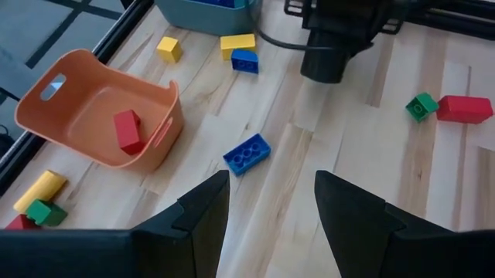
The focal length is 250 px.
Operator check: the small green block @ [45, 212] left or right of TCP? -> left
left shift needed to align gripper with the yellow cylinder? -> yes
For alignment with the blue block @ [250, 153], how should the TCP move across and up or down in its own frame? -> 10 mm to the left / 87 mm down
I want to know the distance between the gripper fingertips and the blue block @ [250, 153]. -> 259 mm
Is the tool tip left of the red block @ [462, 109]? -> yes
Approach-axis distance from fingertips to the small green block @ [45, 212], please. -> 180 mm
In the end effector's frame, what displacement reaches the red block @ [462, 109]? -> 307 mm to the right / 26 mm down / 269 mm forward
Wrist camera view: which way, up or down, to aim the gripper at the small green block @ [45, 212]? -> down
